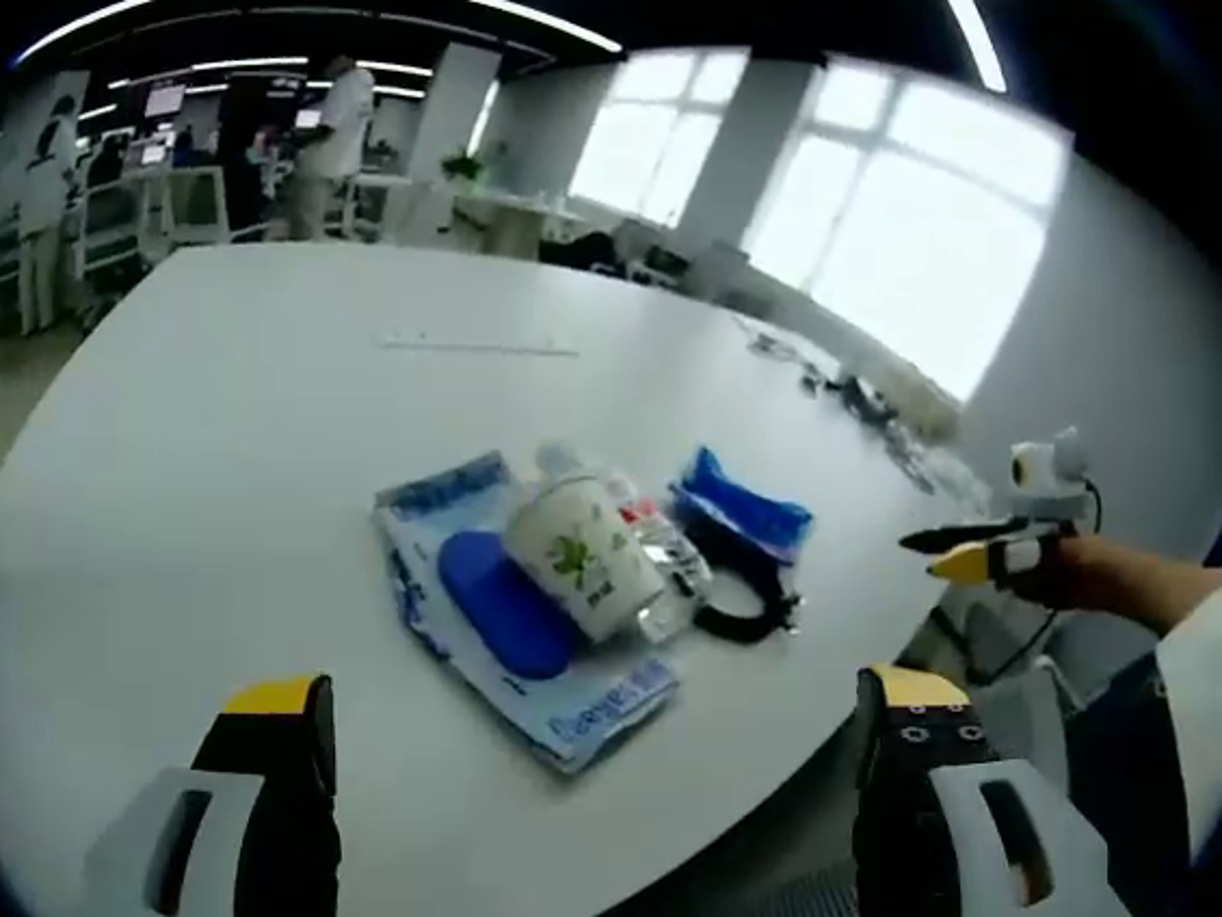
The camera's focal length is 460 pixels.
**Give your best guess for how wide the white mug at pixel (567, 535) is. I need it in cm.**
5.8 centimetres

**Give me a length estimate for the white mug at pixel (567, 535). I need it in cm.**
8.6 centimetres

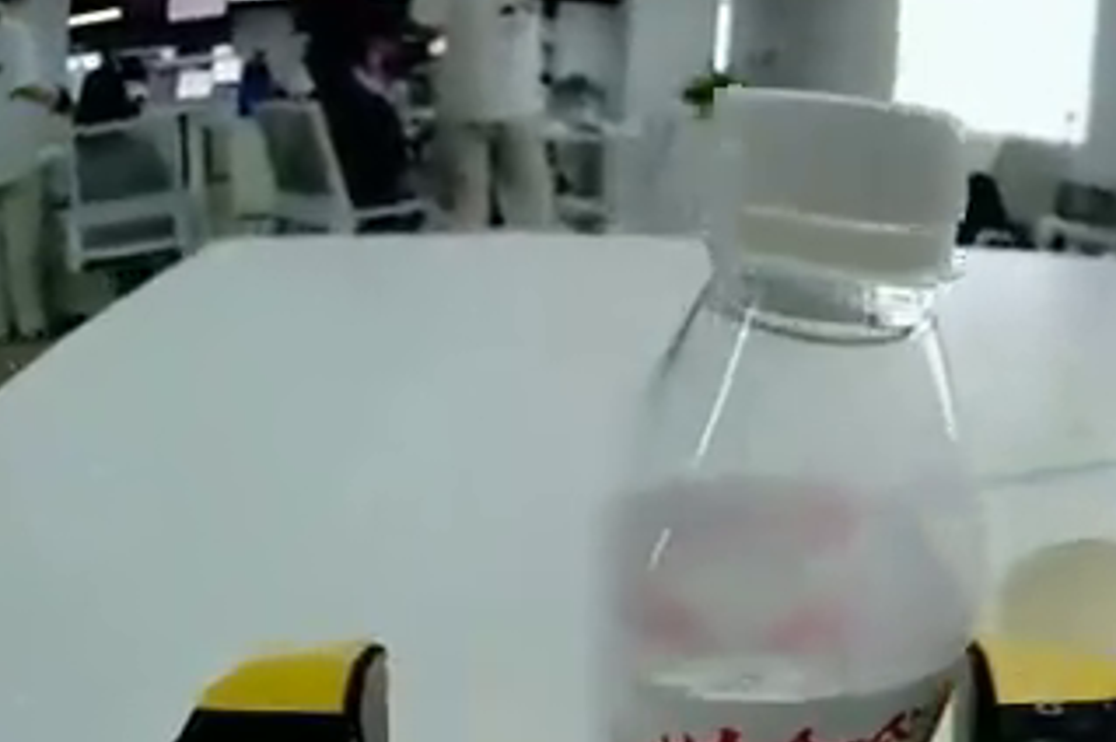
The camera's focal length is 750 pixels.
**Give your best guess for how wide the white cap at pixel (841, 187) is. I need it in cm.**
1.8 centimetres

